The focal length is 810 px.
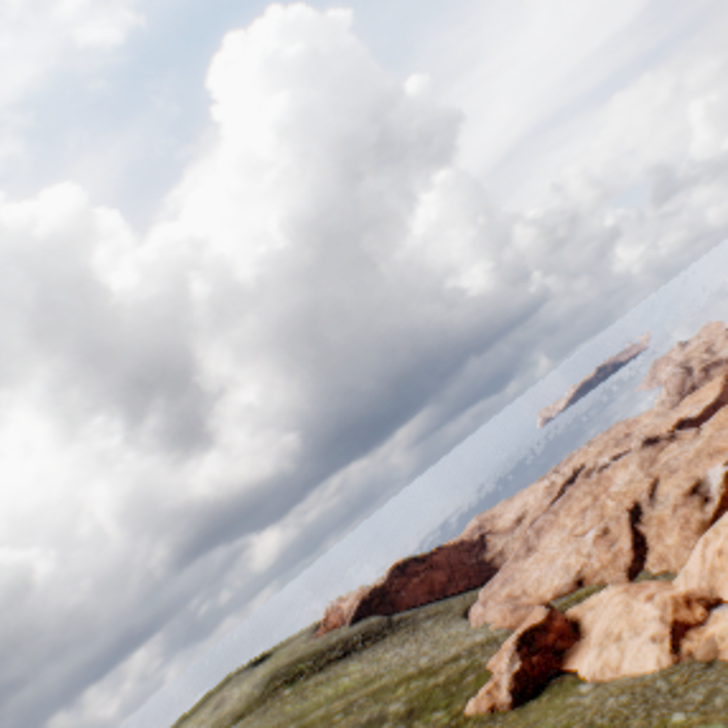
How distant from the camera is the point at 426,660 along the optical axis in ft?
231

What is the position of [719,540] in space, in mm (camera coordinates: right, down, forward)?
(22915, 11286, 51195)

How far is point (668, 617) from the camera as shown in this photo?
46.0 meters

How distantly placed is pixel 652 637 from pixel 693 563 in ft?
29.9

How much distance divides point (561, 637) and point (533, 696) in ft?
26.0

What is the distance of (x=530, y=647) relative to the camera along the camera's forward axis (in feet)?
183

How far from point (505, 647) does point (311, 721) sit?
1683cm

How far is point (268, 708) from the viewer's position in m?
80.0

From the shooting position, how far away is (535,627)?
5741 cm

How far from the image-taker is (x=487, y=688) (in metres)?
53.6

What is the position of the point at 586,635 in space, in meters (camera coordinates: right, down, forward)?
(16.00, 19.02, 57.63)

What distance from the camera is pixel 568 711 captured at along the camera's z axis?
43.1 m

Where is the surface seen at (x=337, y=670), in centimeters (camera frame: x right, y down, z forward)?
(-204, 2961, 8167)

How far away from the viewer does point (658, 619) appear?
46.4m

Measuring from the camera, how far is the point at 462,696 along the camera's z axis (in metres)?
56.3
